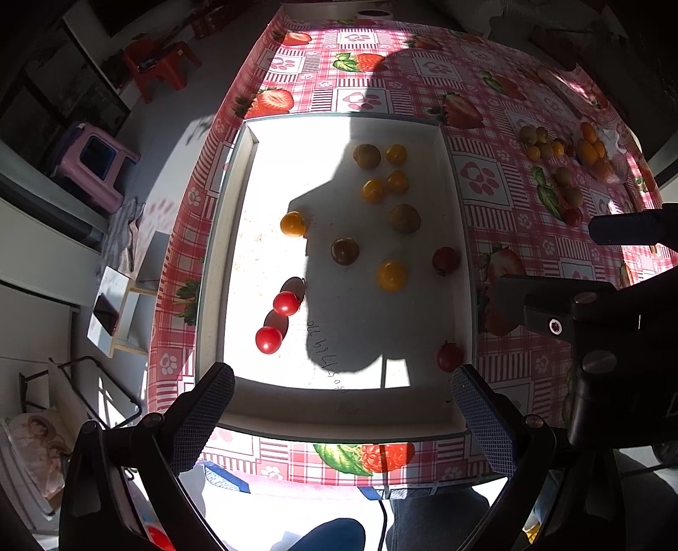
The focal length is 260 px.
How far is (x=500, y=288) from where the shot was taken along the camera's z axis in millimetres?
89

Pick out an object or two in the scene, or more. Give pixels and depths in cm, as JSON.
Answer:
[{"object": "pink checked cloth", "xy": [373, 99], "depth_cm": 27.0}]

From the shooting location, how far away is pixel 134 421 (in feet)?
2.18

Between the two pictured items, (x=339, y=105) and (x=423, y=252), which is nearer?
(x=423, y=252)

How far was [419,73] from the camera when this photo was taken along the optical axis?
0.941 ft

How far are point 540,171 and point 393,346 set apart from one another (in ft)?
0.97

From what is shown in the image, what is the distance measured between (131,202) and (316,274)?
1.29m

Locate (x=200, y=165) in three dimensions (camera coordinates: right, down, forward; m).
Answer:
(-0.134, -0.117, 0.203)

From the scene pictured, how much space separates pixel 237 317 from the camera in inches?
8.23

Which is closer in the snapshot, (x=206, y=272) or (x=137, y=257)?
(x=206, y=272)

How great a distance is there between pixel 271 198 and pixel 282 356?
0.474 feet

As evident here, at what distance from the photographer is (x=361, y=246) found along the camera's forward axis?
0.22 meters

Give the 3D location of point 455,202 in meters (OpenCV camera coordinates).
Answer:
(0.099, -0.075, 0.204)

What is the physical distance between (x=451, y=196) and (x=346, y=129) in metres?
0.13

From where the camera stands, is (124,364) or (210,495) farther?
(124,364)

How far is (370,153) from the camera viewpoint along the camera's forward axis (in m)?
0.22

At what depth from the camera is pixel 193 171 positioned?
19.3 centimetres

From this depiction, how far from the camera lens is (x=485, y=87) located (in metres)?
0.28
